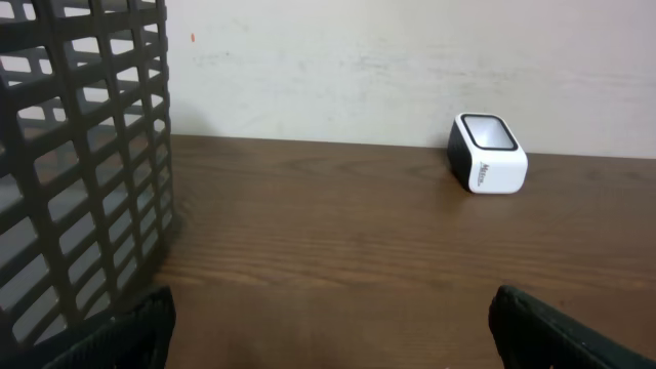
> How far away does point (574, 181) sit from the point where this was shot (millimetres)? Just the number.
558
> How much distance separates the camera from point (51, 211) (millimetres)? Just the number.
166
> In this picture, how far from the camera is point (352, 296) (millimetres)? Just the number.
315
